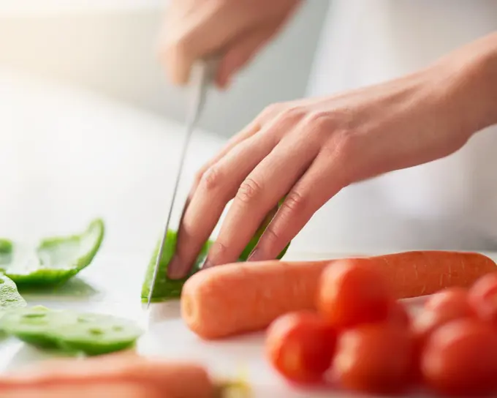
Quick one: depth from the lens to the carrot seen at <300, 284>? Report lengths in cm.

roughly 48.8 cm

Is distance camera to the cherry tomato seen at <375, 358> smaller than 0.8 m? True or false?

true

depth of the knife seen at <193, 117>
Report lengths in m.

roughly 0.559 m

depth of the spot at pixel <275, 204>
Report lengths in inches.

roughly 20.5 in

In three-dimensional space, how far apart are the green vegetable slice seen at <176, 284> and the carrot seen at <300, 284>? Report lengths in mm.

roughly 74 mm

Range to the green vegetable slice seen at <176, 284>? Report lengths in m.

roughly 0.531 m

